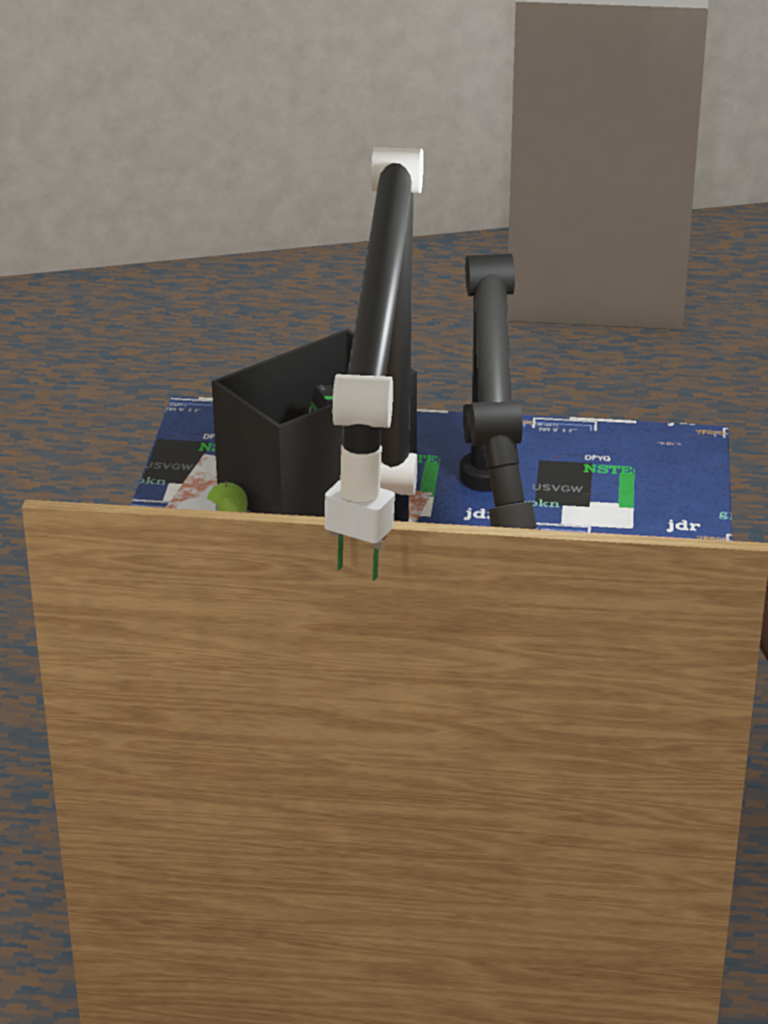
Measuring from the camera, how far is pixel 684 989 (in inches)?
143.37

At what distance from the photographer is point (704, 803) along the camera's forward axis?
3.419 meters

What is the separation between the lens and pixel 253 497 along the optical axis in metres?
3.912

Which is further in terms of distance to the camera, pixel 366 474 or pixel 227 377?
pixel 227 377

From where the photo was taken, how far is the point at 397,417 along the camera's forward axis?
145.43 inches

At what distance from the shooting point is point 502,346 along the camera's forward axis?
3.676 metres

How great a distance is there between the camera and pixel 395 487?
12.272 ft

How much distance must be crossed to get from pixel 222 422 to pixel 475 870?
0.918 metres

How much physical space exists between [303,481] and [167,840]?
0.672m

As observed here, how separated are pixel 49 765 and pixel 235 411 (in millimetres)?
1171

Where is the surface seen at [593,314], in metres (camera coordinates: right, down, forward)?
(0.586, -0.552, 6.222)

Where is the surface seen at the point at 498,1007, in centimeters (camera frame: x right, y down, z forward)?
(19.1, 82.6, 371.2)

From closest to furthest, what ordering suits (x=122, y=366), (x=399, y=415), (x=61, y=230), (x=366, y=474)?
(x=366, y=474) → (x=399, y=415) → (x=122, y=366) → (x=61, y=230)

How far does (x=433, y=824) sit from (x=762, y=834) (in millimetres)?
1209

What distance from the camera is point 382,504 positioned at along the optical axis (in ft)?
10.241

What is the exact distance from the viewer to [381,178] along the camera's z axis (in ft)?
11.451

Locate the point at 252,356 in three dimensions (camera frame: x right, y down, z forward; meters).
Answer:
(-0.361, -0.427, 6.109)

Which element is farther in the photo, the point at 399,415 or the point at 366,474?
the point at 399,415

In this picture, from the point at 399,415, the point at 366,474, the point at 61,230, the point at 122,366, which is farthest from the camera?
the point at 61,230

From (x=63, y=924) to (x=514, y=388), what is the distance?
2239 millimetres

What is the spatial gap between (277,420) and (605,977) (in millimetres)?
1143

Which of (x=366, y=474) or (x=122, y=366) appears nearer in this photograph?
(x=366, y=474)

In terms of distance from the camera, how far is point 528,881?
3548 millimetres
